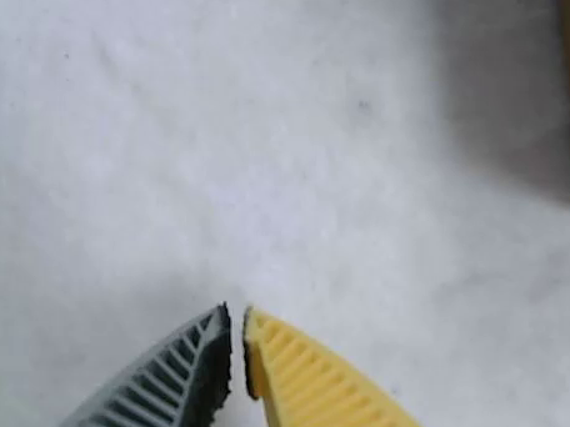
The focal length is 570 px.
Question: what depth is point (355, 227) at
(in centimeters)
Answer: 18

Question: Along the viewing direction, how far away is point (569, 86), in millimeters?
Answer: 182

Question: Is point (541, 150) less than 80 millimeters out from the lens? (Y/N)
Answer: N

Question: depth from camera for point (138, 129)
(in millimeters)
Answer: 187

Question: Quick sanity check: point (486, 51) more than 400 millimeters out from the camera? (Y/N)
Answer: N

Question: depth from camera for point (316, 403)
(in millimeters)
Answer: 102

